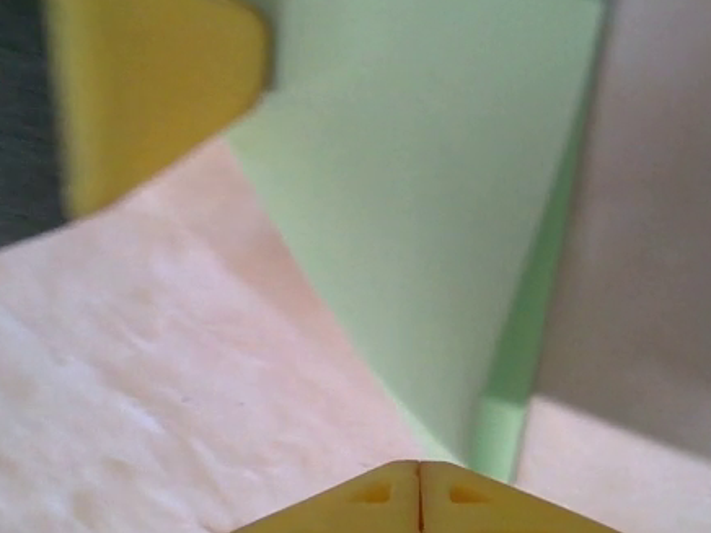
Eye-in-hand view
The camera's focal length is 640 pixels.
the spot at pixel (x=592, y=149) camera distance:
8.8 cm
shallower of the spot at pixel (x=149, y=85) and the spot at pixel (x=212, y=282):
the spot at pixel (x=149, y=85)
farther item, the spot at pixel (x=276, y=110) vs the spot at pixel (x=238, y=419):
the spot at pixel (x=238, y=419)
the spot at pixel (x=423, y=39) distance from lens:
9.5 cm
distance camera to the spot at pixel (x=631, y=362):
9.6 cm
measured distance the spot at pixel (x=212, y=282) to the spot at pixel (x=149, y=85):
5.6 cm
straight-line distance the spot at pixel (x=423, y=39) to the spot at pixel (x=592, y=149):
3.0 cm
